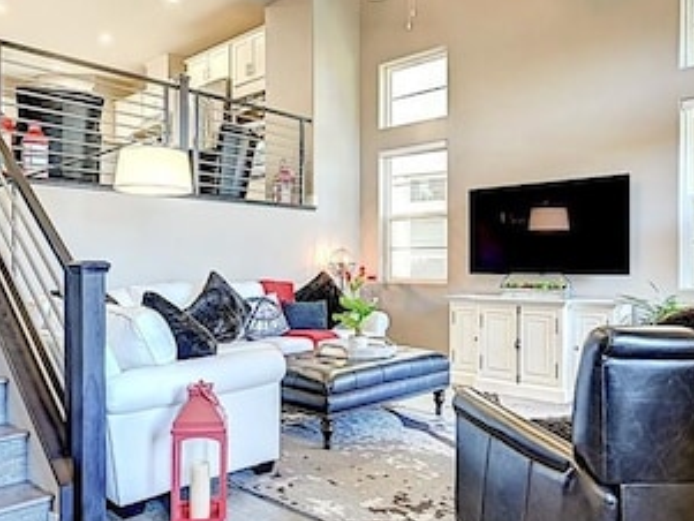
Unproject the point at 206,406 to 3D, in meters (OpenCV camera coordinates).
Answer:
(-0.63, 0.65, 2.78)

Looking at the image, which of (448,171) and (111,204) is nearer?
(111,204)

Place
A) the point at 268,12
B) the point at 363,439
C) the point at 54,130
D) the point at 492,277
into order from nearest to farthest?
the point at 363,439, the point at 54,130, the point at 492,277, the point at 268,12

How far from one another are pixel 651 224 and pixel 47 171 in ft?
15.8

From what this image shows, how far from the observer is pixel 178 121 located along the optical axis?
593 centimetres

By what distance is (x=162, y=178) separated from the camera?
4249 mm

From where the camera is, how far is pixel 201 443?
2.92 meters

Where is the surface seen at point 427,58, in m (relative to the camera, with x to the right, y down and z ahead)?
(0.85, -2.16, 6.94)

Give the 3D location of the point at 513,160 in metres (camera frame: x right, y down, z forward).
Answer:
(1.55, -0.94, 6.11)

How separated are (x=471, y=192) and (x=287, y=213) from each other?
1877 mm

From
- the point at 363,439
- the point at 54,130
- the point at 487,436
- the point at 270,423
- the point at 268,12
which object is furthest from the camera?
the point at 268,12

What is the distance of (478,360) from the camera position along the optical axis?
592 centimetres

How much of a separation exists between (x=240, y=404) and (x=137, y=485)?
0.65 metres

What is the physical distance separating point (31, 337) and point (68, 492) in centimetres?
82

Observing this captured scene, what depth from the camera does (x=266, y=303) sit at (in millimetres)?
5515

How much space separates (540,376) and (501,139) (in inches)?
89.5

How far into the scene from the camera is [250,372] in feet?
10.5

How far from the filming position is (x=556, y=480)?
1.88m

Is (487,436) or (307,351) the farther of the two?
(307,351)

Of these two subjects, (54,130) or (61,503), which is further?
(54,130)

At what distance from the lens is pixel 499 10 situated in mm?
6208

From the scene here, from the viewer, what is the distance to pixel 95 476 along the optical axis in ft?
7.89

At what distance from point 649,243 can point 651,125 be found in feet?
3.10
